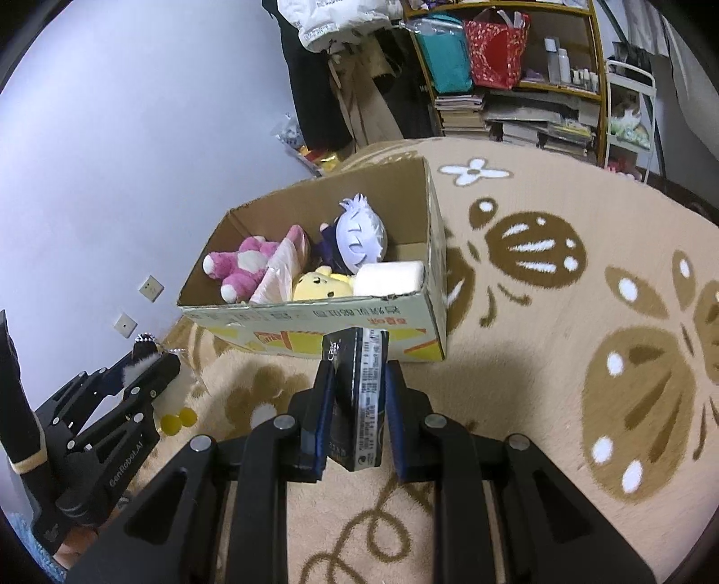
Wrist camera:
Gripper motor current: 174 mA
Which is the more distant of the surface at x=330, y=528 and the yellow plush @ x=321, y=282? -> yellow plush @ x=321, y=282
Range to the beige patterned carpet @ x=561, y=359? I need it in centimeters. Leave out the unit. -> 18.4
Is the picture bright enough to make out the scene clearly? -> Yes, the scene is well lit and most things are easy to make out.
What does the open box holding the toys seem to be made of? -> It seems to be made of cardboard.
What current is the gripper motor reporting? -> 174 mA
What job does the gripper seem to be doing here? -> Moving a dark packet into or out of a box
